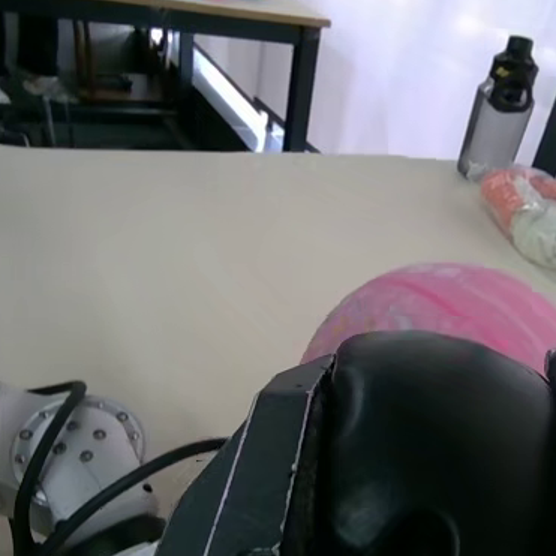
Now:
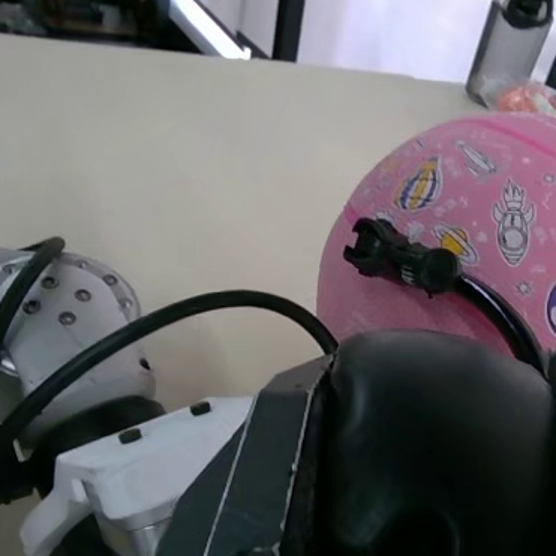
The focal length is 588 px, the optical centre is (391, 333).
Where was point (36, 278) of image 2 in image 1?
[63, 423]
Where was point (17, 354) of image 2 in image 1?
[48, 488]
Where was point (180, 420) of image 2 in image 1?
hidden
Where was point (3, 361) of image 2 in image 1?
[37, 494]
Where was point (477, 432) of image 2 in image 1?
on the gripper
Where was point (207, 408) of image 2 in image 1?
hidden
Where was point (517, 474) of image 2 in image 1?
on the gripper
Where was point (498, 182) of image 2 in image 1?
hidden
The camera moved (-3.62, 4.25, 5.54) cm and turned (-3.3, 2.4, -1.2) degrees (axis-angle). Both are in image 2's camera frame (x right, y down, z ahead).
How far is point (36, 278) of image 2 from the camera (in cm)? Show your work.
Match in image 1: (63, 423)
Lens distortion: too large to triangulate
Estimated depth ≈ 20.7 cm
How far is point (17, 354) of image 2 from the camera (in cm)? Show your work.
Match in image 1: (48, 488)
Lens distortion: too large to triangulate
Estimated depth ≈ 19.4 cm
